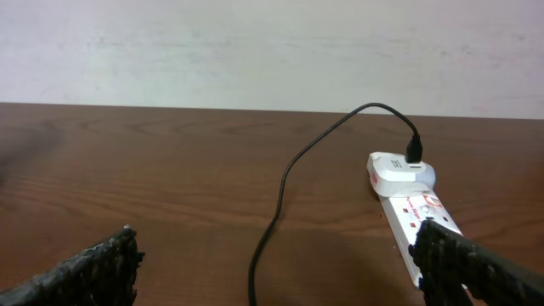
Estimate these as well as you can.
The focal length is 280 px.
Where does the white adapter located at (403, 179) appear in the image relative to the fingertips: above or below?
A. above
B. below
A.
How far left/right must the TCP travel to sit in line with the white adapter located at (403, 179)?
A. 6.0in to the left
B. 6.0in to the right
B.
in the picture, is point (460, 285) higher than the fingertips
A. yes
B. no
B.
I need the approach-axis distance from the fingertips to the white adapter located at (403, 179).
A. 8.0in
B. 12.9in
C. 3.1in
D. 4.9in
A.
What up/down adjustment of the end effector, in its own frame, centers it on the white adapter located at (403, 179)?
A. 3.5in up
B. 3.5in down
B.
